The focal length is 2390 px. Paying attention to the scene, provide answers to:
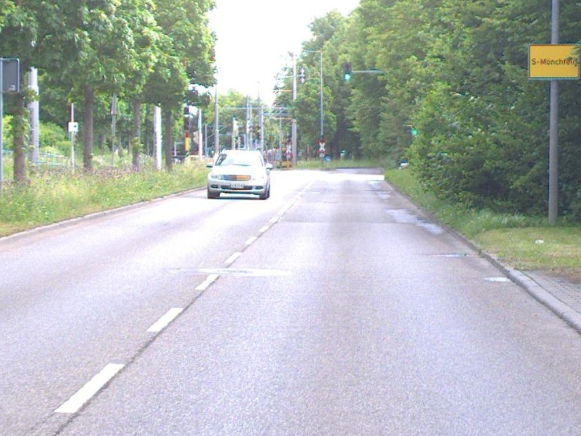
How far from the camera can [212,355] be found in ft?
58.5

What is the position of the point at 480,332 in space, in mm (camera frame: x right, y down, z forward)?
(1615, 972, 20314)

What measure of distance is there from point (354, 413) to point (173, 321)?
23.2 ft

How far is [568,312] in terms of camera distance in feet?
74.6

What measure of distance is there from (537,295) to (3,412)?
12.5 metres

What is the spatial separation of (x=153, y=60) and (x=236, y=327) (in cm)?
4200

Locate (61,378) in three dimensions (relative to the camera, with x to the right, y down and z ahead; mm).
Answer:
(-1492, 1034, 15657)

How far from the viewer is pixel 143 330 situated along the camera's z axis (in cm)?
2002

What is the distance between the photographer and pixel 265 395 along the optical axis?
590 inches

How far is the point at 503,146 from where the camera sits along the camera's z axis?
4363 cm

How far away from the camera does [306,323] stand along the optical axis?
2112 centimetres

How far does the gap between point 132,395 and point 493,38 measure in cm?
3313

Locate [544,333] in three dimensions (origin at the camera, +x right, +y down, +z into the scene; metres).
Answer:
(2.15, 0.98, 20.23)

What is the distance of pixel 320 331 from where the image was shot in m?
20.2

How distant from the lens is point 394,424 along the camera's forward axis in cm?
1333

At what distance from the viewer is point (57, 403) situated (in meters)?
14.4
